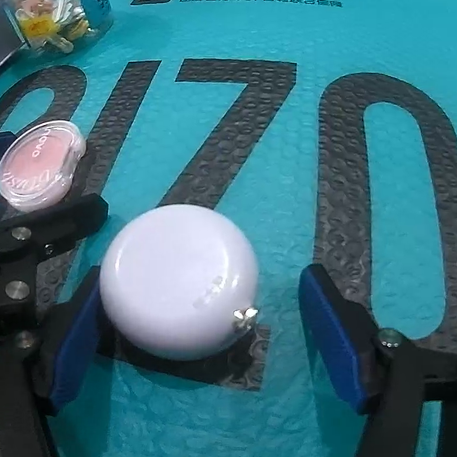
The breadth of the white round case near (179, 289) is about 4.7cm.
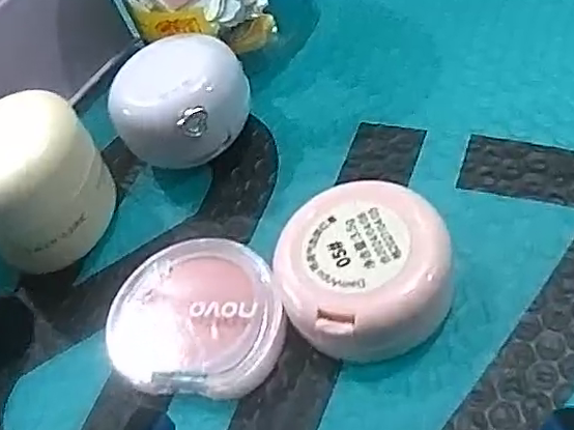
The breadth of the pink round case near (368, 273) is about 4.6cm.
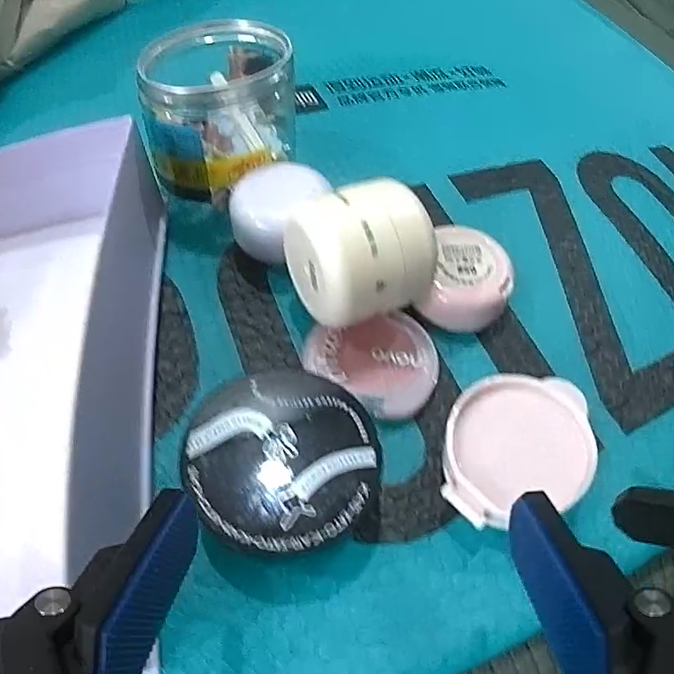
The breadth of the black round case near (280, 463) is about 6.4cm.
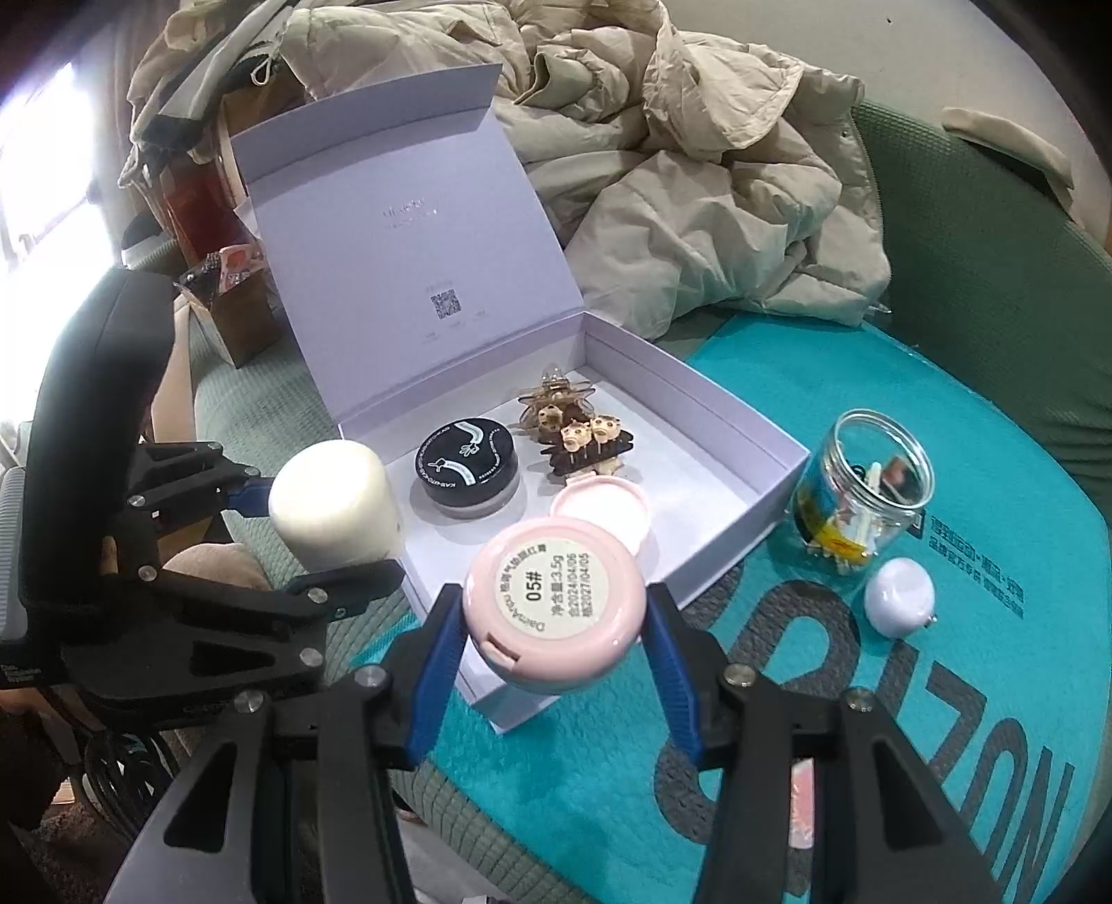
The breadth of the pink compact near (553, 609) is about 4.6cm.
